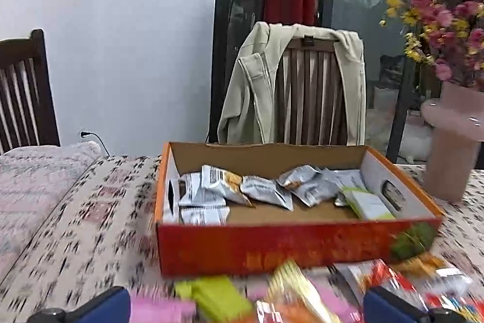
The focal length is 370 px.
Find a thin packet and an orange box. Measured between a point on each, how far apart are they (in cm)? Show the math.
Thin packet: at (260, 189), depth: about 49.4 cm
Orange box: at (260, 237), depth: about 34.4 cm
Difference in the image plane: about 5.0 cm
Depth difference = 49.4 - 34.4 = 15.0 cm
Total distance = sqrt(difference in the image plane^2 + depth difference^2) = sqrt(5.0^2 + 15.0^2) = 15.8 cm
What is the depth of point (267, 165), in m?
0.543
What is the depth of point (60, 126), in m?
1.212
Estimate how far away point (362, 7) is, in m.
2.052
